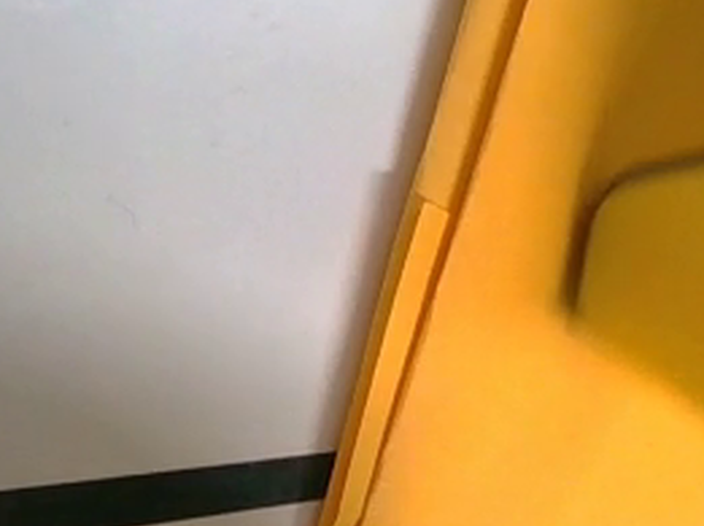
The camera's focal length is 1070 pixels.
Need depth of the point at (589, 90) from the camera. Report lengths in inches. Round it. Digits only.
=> 4
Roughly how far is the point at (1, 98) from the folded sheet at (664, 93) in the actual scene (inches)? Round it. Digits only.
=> 3
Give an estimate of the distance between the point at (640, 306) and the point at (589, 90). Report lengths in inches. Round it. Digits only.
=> 1
